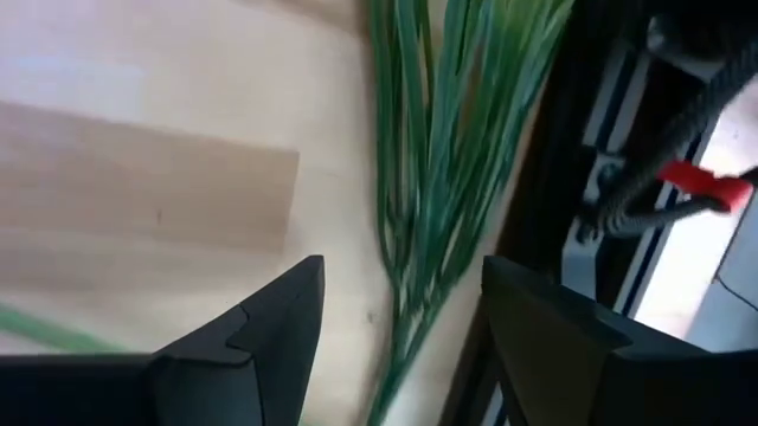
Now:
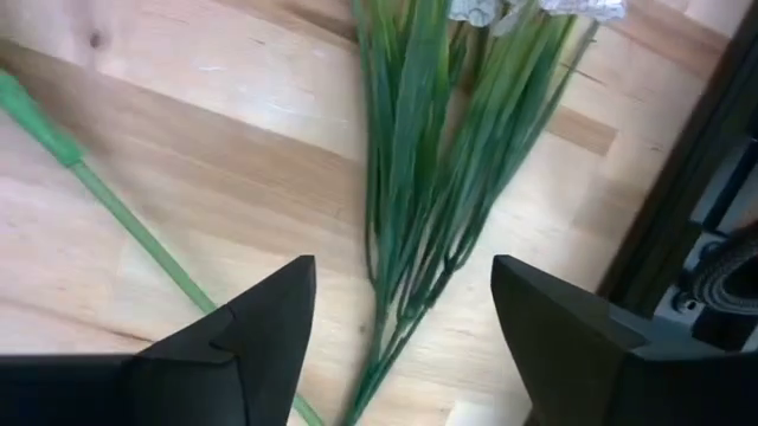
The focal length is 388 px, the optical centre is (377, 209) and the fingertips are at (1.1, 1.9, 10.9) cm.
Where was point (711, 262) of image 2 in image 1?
[614, 192]
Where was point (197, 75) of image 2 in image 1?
out of view
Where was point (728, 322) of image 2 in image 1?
[619, 243]
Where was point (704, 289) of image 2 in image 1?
[608, 218]
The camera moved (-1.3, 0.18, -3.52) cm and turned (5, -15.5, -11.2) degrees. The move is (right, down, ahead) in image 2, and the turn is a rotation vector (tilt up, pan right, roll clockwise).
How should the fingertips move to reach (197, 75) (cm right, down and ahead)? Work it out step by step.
Match in image 1: out of view, so can't triangulate
Estimated depth ≈ 12.8 cm
Right of the camera = (x - centre x) × depth / focal length = (197 - 377) × 12.8 / 388 = -5.9 cm
Down from the camera = (y - centre y) × depth / focal length = (75 - 209) × 12.8 / 388 = -4.4 cm
Offset = (right, down, depth) - fingertips = (-5.9, -4.4, 12.8) - (1.1, 1.9, 10.9) = (-7.0, -6.3, 1.9) cm
Between the fingers? no
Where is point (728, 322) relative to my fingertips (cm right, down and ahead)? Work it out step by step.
Match in image 1: (619, 243)
Lens distortion: small
Without the rotation = (619, 243) rotated by (-5, 15.5, 11.2) degrees = (787, 362)
Disparity in x = 787 - 728 = 59 px
Pixels from centre = 787 - 377 = 410 px
Depth = (focal length × move right - pixels from centre × move ahead) / disparity = (388 × (-1.3) - 410 × (-3.52)) / 59 = (-504.4 - (-1443.2)) / 59 = 938.8 / 59 = 15.9 cm
Right of the camera ≈ 14.6 cm
Down from the camera ≈ 4.7 cm
Offset = (right, down, depth) - fingertips = (14.6, 4.7, 15.9) - (1.1, 1.9, 10.9) = (13.5, 2.8, 5.0) cm
Between the fingers? no
